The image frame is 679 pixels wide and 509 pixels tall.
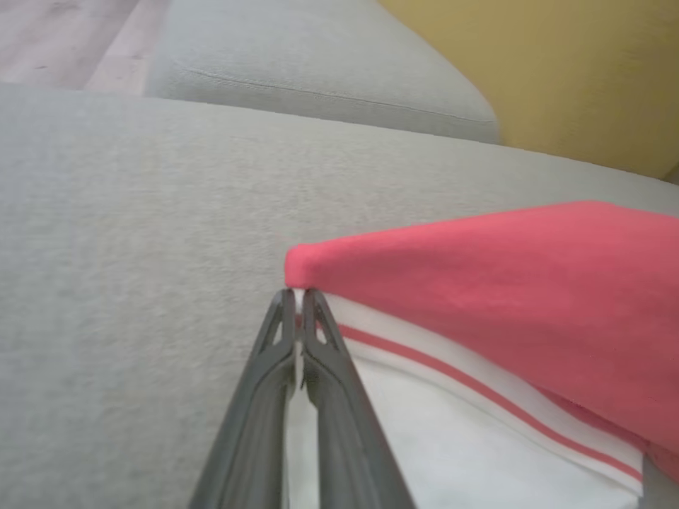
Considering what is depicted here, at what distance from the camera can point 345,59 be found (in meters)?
0.512

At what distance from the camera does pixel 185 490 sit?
0.303 feet

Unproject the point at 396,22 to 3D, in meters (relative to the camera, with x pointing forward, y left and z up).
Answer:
(0.836, -0.131, 0.542)

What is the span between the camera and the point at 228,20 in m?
0.502

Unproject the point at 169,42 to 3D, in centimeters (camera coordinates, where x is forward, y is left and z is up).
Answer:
(45.3, 23.2, 29.1)

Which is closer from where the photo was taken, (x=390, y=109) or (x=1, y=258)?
(x=1, y=258)

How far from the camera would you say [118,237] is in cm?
15.0

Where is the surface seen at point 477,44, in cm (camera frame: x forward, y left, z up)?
(73.0, -27.3, 42.0)

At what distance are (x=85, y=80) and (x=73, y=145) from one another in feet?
3.570

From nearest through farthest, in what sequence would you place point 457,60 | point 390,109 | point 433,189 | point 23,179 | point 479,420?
point 479,420
point 23,179
point 433,189
point 390,109
point 457,60

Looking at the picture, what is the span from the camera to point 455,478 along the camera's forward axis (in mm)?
119

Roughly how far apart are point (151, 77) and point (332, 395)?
520mm

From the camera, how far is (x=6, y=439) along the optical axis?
0.289 ft

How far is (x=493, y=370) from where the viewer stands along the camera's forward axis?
0.145 m

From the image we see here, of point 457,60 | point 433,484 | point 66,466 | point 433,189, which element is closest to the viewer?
point 66,466

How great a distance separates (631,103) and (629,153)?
0.326ft

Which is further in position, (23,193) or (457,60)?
(457,60)

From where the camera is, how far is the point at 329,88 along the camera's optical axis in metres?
0.473

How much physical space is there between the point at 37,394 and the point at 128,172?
128mm

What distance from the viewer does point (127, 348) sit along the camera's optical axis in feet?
0.385

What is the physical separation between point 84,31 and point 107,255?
5.279 feet

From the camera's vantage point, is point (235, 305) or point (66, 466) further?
point (235, 305)

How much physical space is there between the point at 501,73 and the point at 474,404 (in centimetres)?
70.1
